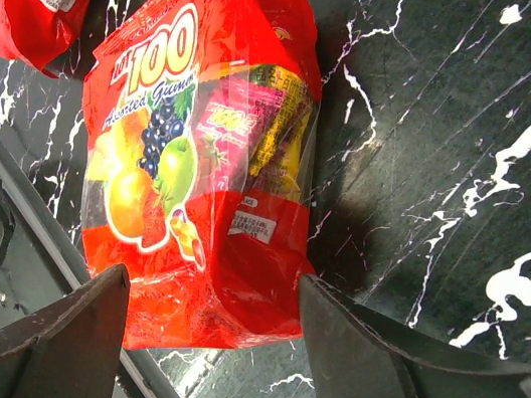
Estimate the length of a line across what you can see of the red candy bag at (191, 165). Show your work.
Actual size ≈ 12.1 cm
Edge pixels: (87, 165), (312, 165)
Size in pixels = 312 − 87 = 225 px
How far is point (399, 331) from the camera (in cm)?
8.7
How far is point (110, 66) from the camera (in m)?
0.21
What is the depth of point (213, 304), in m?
0.14
